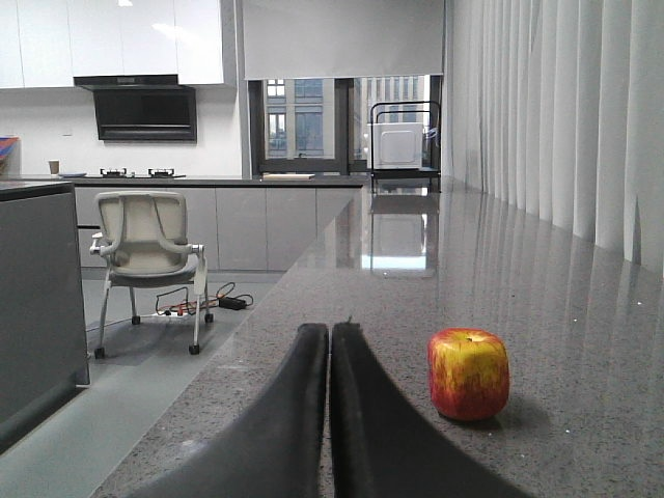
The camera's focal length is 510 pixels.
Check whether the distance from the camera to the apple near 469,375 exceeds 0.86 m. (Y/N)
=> N
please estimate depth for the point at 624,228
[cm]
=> 104.1 cm
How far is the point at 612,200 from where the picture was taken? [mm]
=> 1107 mm
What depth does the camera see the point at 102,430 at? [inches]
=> 78.1 in
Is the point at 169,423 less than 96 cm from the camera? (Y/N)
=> Y
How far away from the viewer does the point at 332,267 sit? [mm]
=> 987 mm
